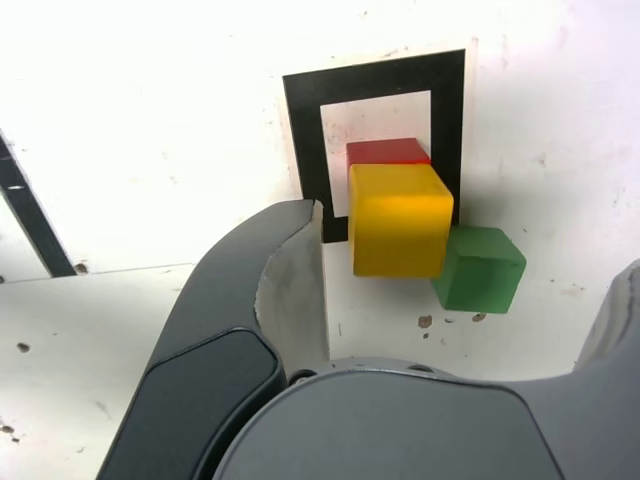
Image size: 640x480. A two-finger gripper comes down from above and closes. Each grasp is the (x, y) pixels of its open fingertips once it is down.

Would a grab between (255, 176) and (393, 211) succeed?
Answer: No

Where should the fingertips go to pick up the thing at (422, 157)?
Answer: [[326, 207], [455, 206]]

